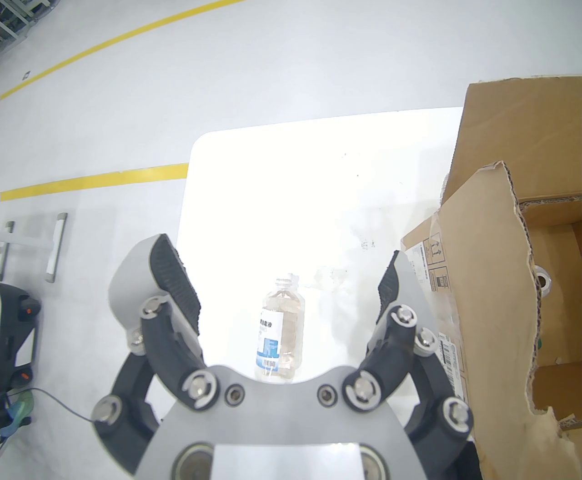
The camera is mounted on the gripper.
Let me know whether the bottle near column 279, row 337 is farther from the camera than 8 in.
Yep.
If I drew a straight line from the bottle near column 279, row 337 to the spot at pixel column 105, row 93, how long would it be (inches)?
About 91.5 in.
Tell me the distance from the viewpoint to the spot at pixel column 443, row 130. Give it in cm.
About 40.8 cm.
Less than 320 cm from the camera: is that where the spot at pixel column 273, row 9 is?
Yep.
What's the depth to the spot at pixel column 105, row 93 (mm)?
About 1614 mm.
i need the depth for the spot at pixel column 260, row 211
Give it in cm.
About 46.2 cm.
